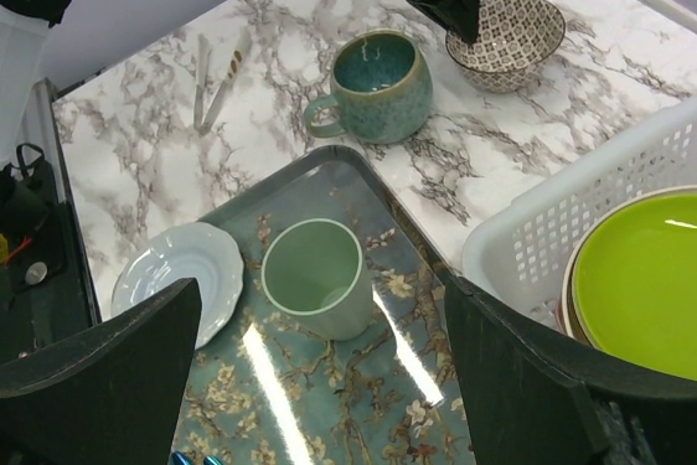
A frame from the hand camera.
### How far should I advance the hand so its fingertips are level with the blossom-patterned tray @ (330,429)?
48 mm

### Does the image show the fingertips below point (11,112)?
yes

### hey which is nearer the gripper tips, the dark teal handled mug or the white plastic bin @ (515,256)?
the white plastic bin

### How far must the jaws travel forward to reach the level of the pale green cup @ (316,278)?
160 mm

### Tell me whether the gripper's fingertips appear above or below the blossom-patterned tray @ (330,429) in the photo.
above

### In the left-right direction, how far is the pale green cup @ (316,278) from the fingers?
14 mm left

